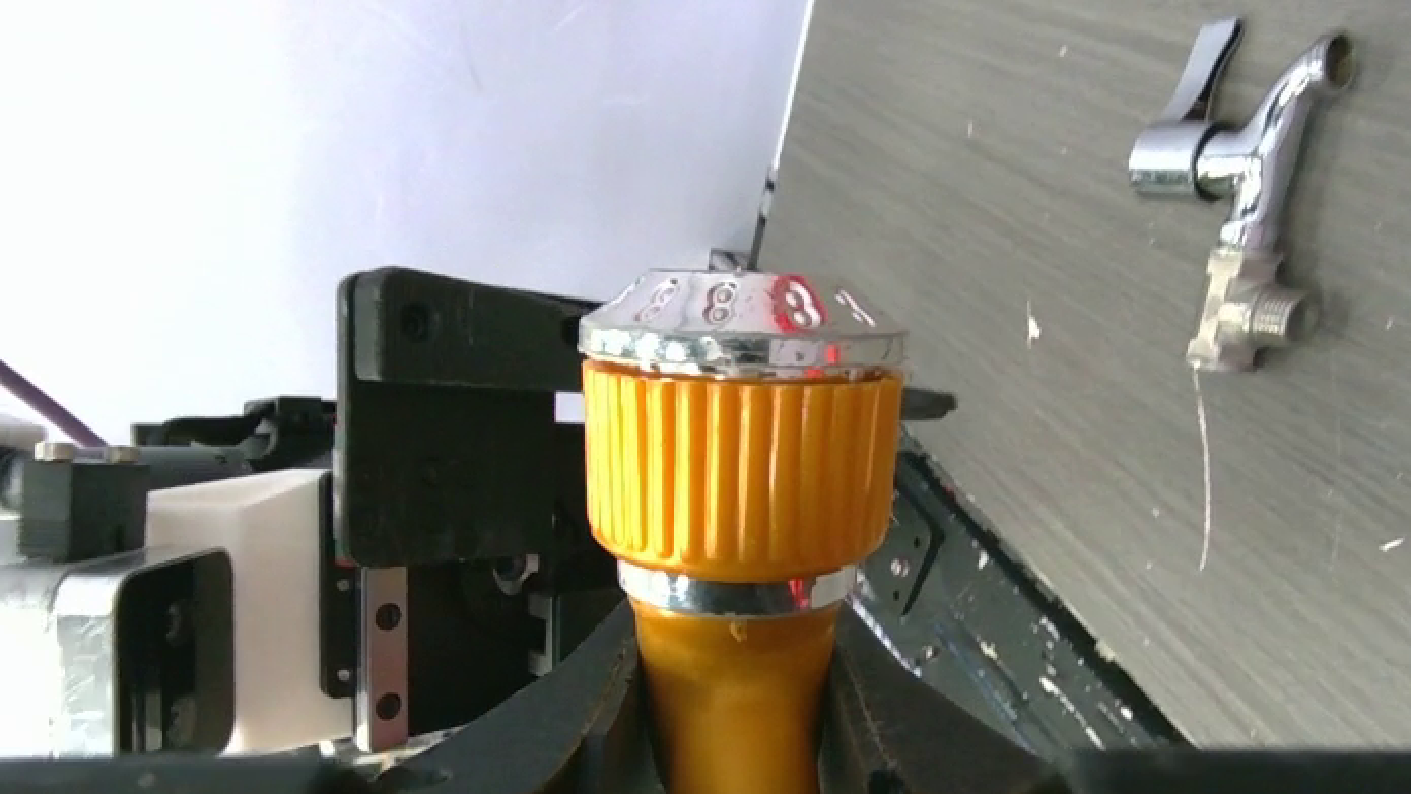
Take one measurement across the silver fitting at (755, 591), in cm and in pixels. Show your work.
Physical size ≈ 2.7 cm
Edges: (621, 588), (848, 594)
Apparent size = √((848 - 621)² + (594 - 588)²) = 227 px
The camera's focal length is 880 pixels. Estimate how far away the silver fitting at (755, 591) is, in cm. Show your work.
Distance from the camera = focal length · physical size / apparent size = 880 · 2.7 / 227 = 10.5 cm
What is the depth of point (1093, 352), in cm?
39.6
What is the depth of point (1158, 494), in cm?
36.7
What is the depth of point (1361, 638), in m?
0.29
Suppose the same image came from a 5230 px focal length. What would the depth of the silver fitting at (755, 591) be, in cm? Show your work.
Distance from the camera = focal length · physical size / apparent size = 5230 · 2.7 / 227 = 62.2 cm
